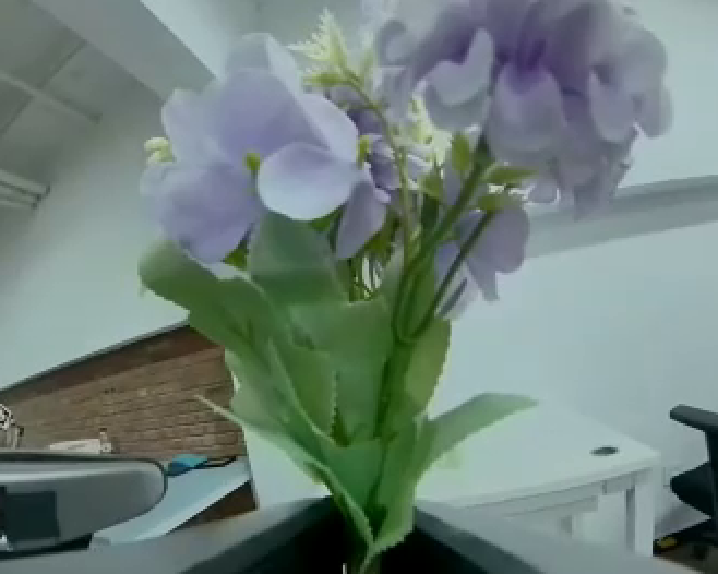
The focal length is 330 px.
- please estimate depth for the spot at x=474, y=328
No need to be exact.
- 1.08 m
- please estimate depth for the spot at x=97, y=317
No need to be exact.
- 1.43 m
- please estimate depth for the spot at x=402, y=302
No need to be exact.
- 0.09 m
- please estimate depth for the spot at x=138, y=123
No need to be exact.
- 1.49 m
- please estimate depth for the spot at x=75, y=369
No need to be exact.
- 1.46 m
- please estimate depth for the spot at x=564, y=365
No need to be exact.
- 0.98 m
